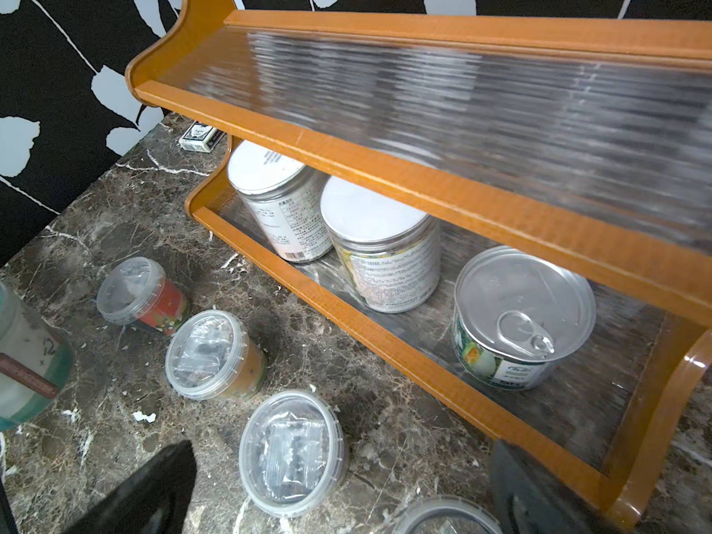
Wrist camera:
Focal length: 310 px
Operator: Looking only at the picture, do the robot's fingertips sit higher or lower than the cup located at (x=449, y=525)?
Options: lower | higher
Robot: higher
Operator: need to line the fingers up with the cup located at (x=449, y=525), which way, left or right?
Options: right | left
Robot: right
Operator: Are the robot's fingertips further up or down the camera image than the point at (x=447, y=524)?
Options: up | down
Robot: up
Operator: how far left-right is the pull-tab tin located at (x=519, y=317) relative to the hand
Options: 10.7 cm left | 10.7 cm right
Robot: 10.7 cm right
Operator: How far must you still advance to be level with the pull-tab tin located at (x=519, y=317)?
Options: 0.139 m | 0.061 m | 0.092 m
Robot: 0.092 m
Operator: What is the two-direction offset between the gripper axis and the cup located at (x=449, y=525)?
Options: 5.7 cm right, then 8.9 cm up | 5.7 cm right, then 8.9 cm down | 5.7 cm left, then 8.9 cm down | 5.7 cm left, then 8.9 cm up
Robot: 5.7 cm right, then 8.9 cm down
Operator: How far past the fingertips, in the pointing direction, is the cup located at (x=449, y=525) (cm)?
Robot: 2.7 cm
